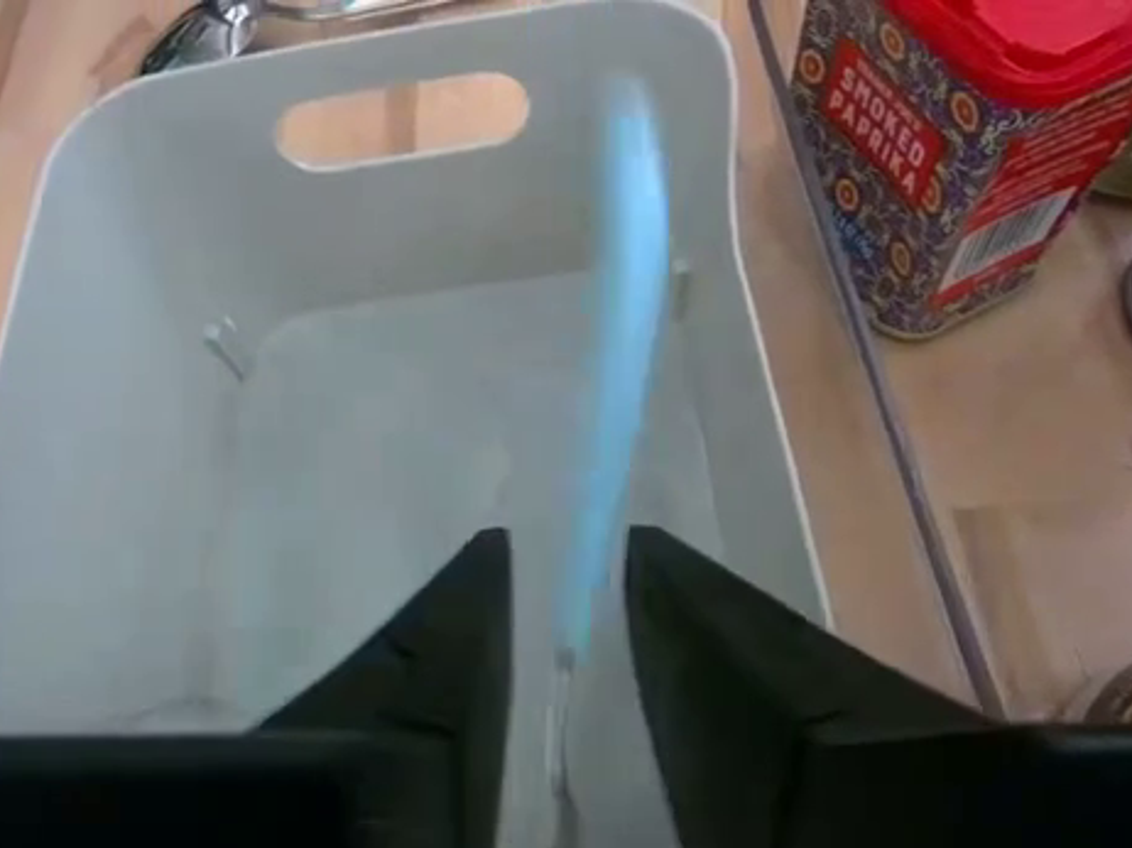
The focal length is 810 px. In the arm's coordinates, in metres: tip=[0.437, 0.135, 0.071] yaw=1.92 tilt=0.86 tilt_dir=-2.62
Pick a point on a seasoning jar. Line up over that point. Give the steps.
Seasoning jar: pixel (971, 99)
Going straight down, the gripper lands at: (627, 688)
Offset right in the image ≈ 0.076 m
Offset up in the image ≈ 0.092 m
Image right, in the arm's axes = (cos(yaw), sin(yaw)) = (cos(1.92), sin(1.92)) = (-0.342, 0.940)
Image up, in the arm's axes = (-sin(yaw), cos(yaw)) = (-0.940, -0.342)
Move = offset right × image right + offset up × image up = 0.076 × (-0.342, 0.940) + 0.092 × (-0.940, -0.342) = (-0.112, 0.040) m
Target = tip + move = (0.437, 0.135) + (-0.112, 0.040) = (0.325, 0.175) m
Distance to move = √((-0.112)² + 0.040²) = 0.119 m
Lined up already (within 0.02 m)? 0.119 ≥ 0.02, so no
